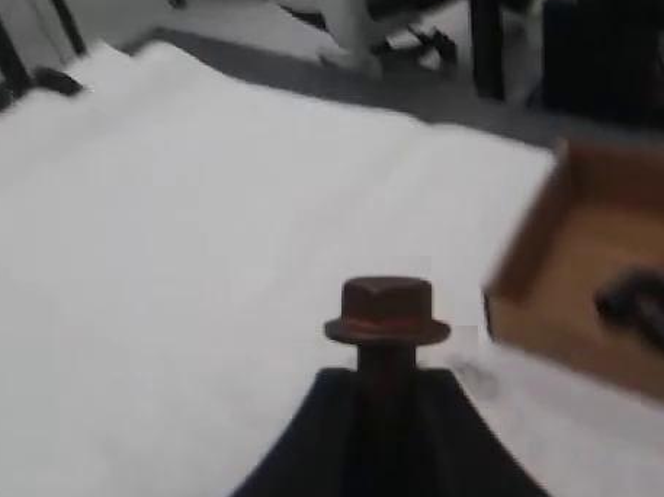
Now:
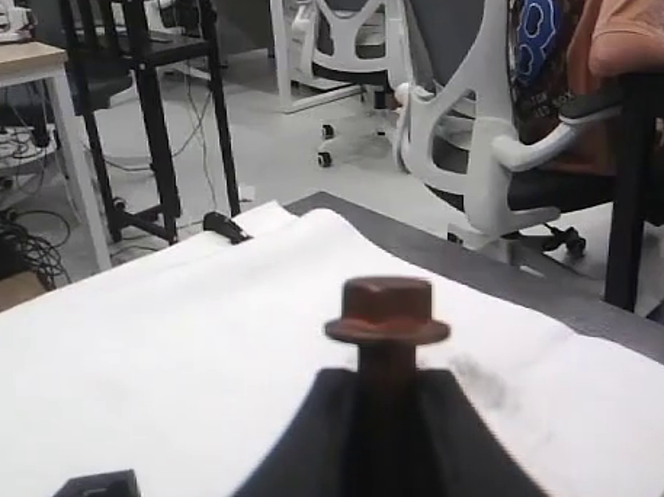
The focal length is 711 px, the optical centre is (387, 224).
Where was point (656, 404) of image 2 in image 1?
[501, 180]
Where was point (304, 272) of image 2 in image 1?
[151, 119]
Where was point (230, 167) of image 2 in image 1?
[70, 24]
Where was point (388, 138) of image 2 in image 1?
out of view
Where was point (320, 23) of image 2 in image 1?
out of view
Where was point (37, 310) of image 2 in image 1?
out of view
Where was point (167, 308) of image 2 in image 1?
[10, 181]
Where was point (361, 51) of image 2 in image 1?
out of view
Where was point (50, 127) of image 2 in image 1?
out of view
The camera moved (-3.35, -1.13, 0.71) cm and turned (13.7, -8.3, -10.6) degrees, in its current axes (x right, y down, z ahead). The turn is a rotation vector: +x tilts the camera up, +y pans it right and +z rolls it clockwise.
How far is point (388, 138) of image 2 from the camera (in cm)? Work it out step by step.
Same point in image 1: out of view, so can't triangulate
Depth by eye ≈ 325.2 cm
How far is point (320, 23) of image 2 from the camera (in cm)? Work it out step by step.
Same point in image 1: out of view, so can't triangulate
Depth by eye ≈ 279.7 cm
